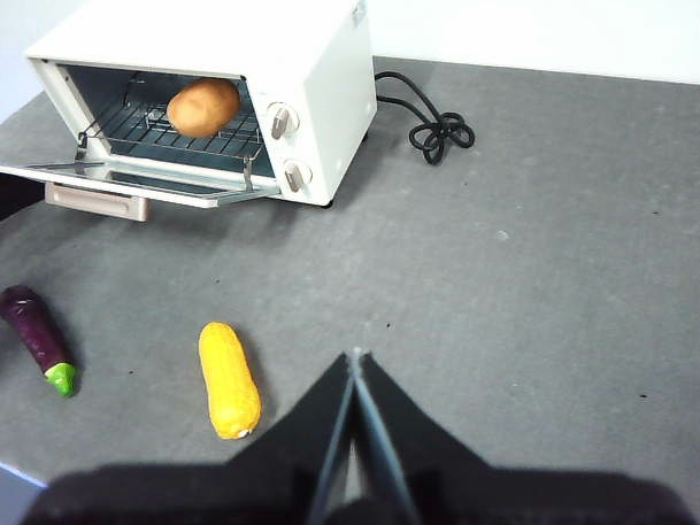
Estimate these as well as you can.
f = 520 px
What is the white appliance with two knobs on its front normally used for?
Toasting or baking food
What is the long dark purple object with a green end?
An eggplant
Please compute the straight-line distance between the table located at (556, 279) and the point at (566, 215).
~10.4 cm
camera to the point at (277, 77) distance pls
~52.9 cm
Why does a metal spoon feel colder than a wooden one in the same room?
Metal conducts heat away from your hand faster than wood does.
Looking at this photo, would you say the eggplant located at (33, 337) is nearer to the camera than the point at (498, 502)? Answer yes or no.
no
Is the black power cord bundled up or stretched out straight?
Part of the black cord is bundled up in loops.
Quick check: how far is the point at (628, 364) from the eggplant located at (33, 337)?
~61.2 cm
